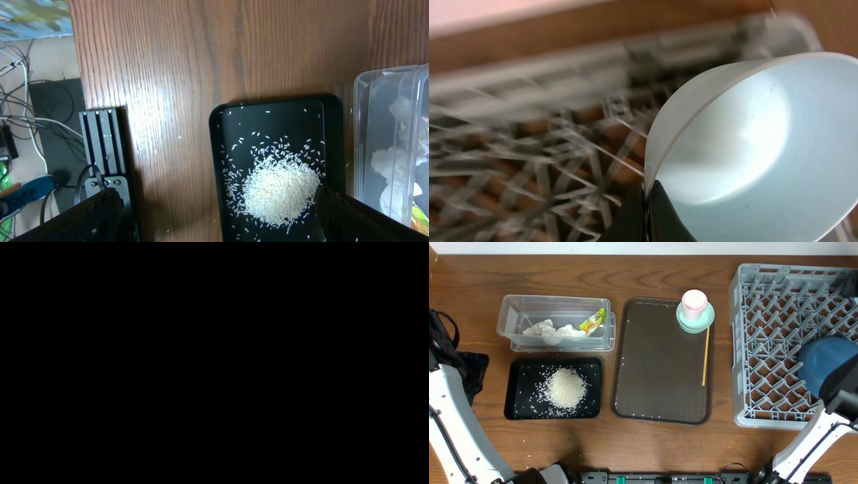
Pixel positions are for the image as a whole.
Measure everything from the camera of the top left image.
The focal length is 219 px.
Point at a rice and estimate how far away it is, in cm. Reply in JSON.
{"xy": [278, 192], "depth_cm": 35.9}
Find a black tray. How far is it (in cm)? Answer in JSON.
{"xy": [224, 128], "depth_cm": 34.7}
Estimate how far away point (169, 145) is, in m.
0.36
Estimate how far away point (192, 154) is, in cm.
35.9
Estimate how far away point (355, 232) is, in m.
0.07
